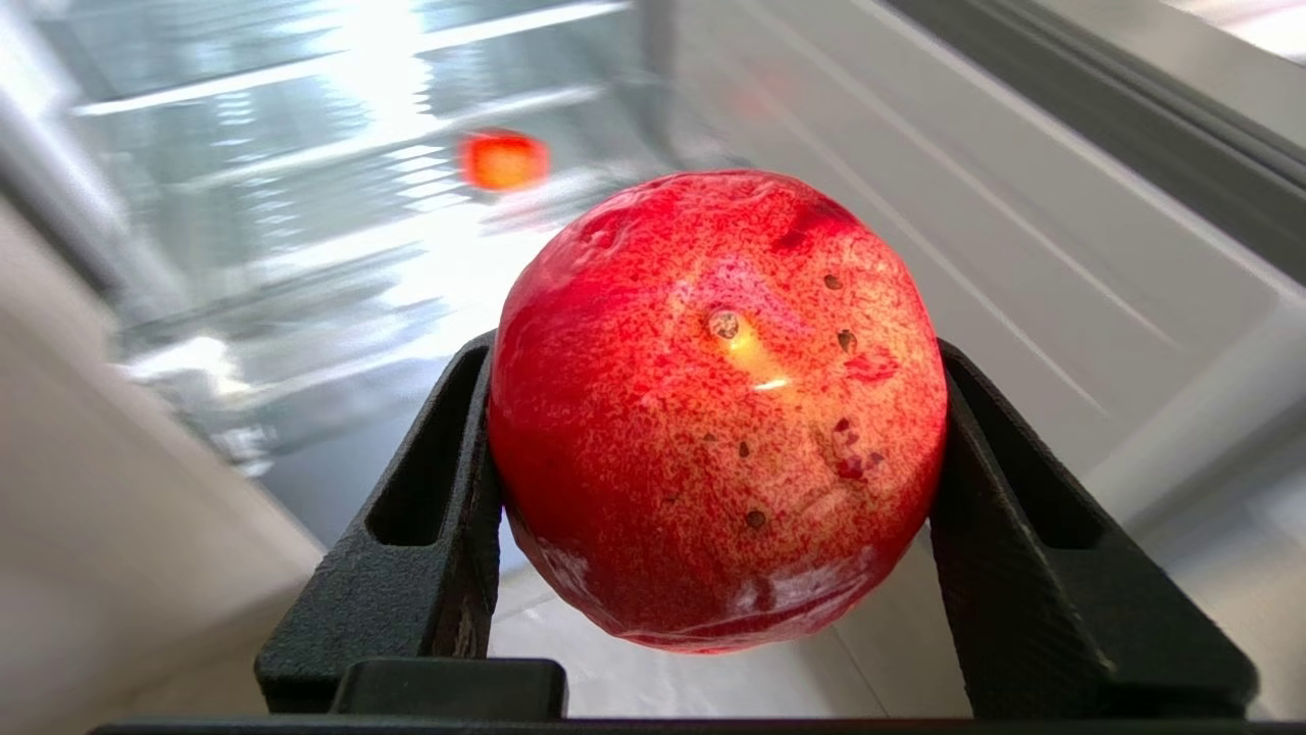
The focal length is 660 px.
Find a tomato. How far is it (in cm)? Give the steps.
Pixel: (502, 160)
Edge pixels: (457, 161), (550, 161)
Span in the image = 550 − 457 = 93 px
Physical span ≈ 10.1 cm
Depth = focal length × physical span ÷ span in the image = 660 × 10.1 ÷ 93 = 71.7 cm
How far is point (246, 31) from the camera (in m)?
0.52
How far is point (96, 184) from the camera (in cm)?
53.9
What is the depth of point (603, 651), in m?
1.22
